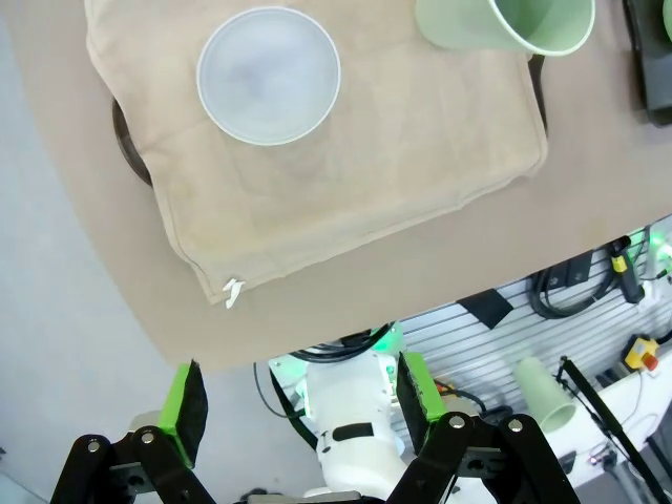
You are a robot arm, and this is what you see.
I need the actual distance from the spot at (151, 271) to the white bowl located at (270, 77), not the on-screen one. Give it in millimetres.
about 250 millimetres
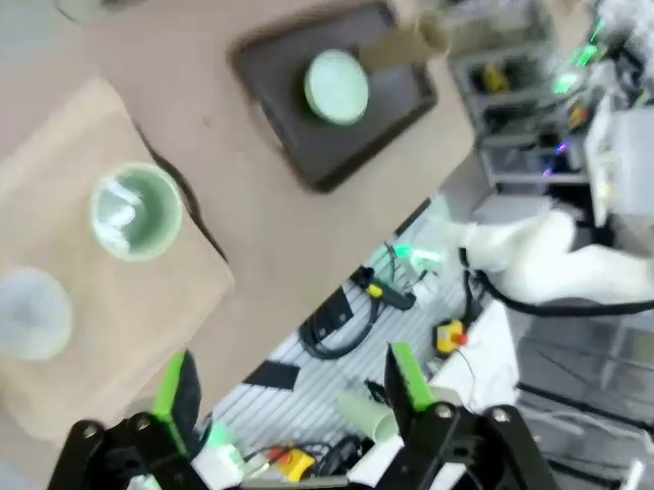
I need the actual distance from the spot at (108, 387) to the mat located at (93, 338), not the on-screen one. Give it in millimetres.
about 73 millimetres
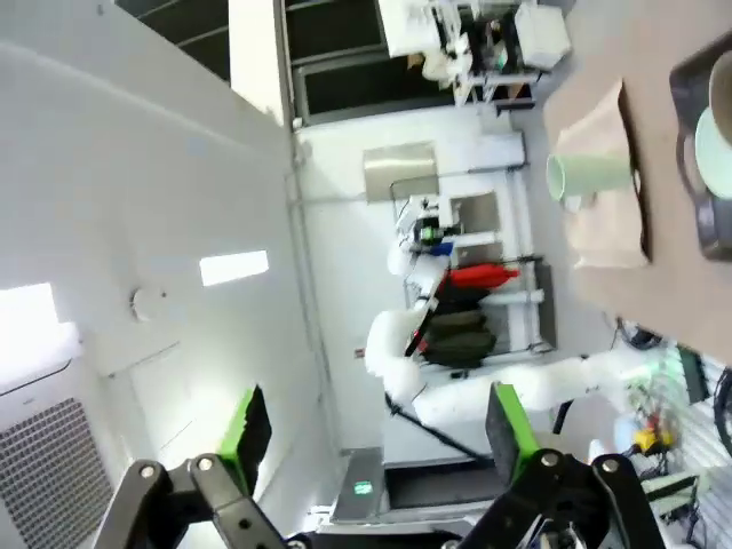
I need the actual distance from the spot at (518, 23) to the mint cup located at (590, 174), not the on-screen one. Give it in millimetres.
about 2480 millimetres
